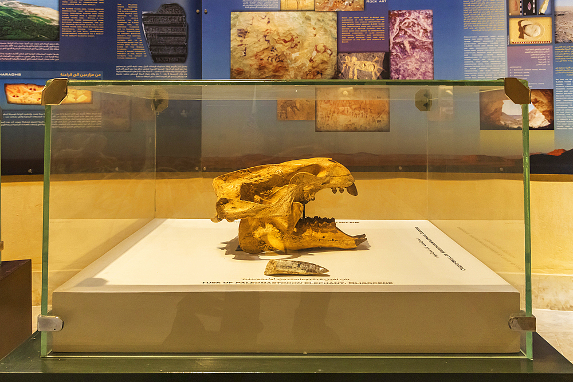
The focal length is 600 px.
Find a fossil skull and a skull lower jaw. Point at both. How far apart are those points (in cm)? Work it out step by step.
Fossil skull: pixel (283, 205), depth ≈ 137.7 cm
Skull lower jaw: pixel (294, 237), depth ≈ 140.6 cm
Gap across the image ≈ 8.0 cm
Depth gap = 140.6 − 137.7 = 2.9 cm
Total distance = √(gap across the image² + depth gap²) = √(8.0² + 2.9²) = 8.5 cm
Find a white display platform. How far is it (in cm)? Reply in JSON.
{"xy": [290, 308], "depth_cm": 112.1}
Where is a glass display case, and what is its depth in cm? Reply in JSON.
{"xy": [299, 168], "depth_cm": 139.7}
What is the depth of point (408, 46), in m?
2.105
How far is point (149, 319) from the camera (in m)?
1.124
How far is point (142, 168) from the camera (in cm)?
149.3
